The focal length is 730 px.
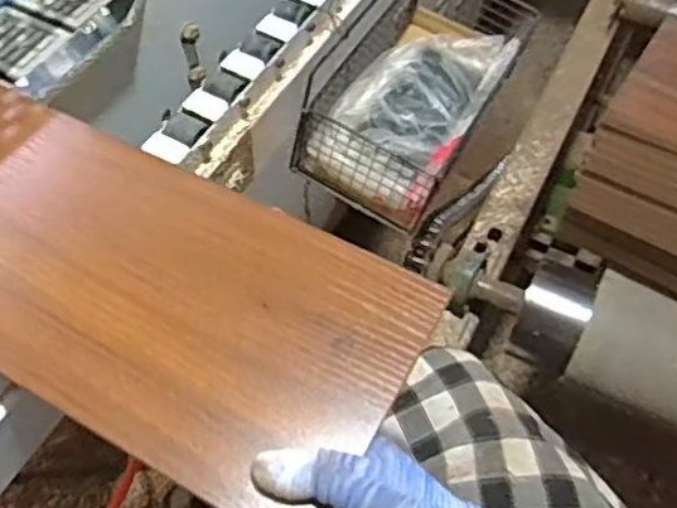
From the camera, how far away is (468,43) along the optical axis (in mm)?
792

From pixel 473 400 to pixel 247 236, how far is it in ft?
0.82

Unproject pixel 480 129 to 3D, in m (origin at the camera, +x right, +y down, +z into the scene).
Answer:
(0.355, -0.318, 1.860)

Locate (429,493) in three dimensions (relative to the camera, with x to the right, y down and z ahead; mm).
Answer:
(42, 113, 349)

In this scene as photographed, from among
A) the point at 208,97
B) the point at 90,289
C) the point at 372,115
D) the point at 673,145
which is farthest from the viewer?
the point at 372,115

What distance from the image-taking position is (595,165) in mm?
646

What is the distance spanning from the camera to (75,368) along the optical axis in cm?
38.4

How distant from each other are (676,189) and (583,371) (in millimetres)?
194

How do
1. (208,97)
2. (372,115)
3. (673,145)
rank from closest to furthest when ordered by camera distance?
(208,97)
(673,145)
(372,115)

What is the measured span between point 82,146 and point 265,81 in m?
0.15

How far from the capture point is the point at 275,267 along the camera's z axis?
16.84 inches

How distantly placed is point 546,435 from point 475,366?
0.08 m

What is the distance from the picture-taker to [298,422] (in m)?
0.37

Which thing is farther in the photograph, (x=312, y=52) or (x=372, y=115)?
(x=372, y=115)

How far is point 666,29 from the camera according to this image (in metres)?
0.67

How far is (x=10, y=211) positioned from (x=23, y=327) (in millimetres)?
87

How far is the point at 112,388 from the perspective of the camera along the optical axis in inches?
14.94

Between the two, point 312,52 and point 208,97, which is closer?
point 208,97

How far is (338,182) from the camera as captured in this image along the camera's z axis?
0.68m

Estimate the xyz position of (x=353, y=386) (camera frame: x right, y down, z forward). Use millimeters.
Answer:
(7, 69, 386)

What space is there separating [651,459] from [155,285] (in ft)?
4.02

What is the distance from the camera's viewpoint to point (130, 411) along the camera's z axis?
373 millimetres
